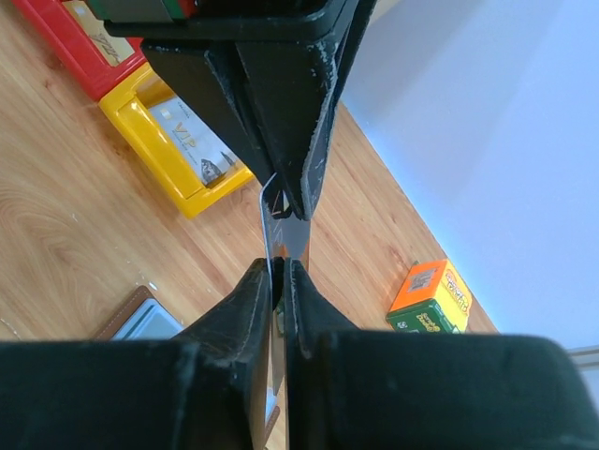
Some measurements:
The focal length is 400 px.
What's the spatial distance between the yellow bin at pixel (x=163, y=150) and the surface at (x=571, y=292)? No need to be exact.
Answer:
0.74 m
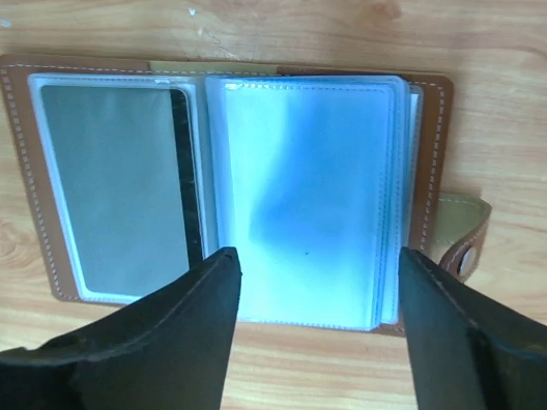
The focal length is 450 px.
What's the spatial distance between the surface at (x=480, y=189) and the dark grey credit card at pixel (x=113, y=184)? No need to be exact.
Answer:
0.13 m
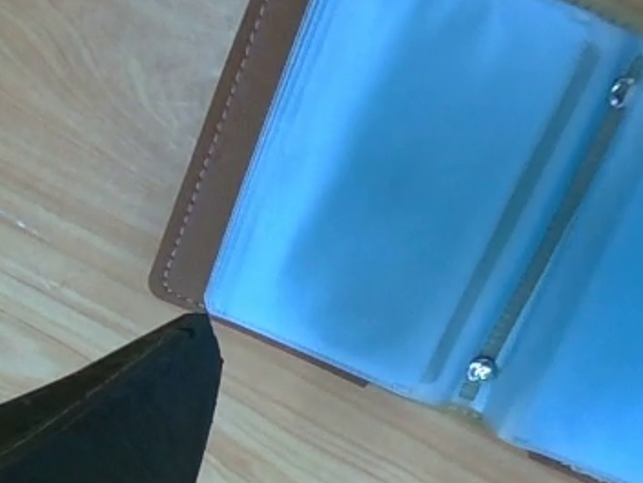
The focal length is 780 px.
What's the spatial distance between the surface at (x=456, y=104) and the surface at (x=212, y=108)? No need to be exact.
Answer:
0.06 m
